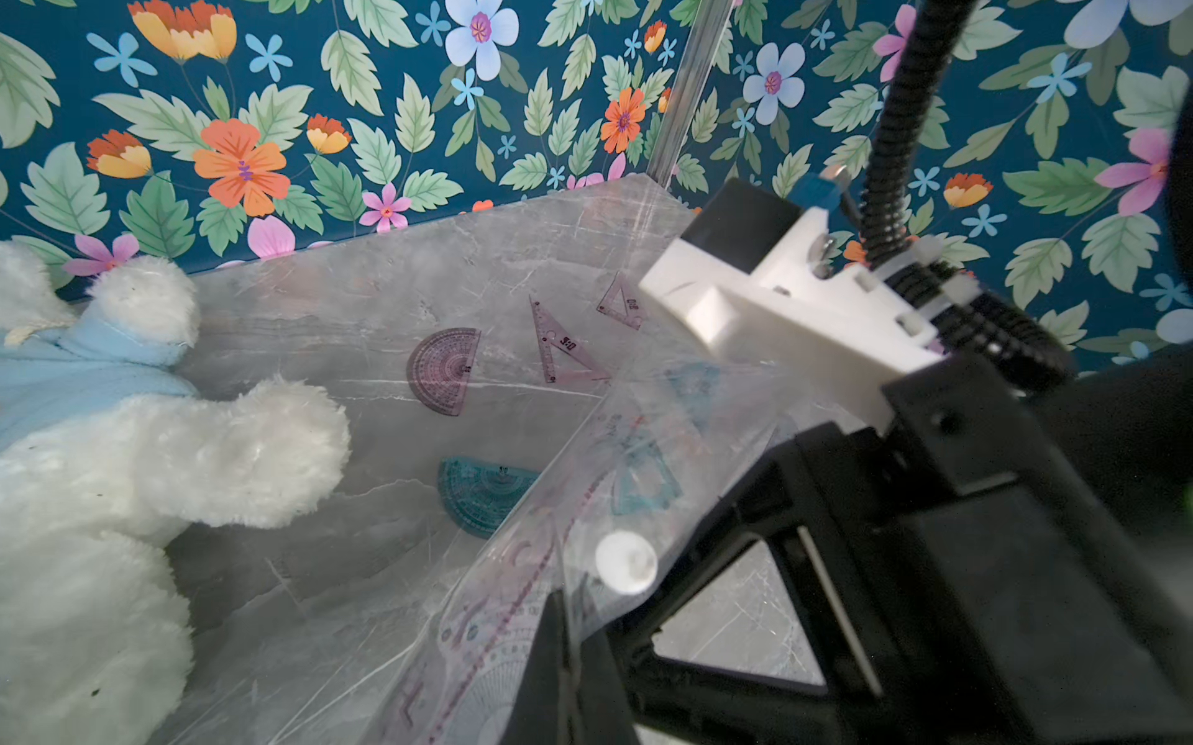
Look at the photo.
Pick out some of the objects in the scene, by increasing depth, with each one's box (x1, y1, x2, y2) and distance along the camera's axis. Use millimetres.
teal protractor: [437, 458, 539, 538]; 328 mm
purple protractor: [407, 328, 481, 416]; 391 mm
purple protractor: [530, 296, 610, 383]; 448 mm

